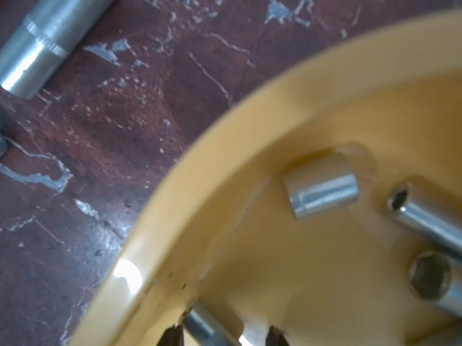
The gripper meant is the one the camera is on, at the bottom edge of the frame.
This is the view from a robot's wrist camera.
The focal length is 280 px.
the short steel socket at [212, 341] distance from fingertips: 0.006 m
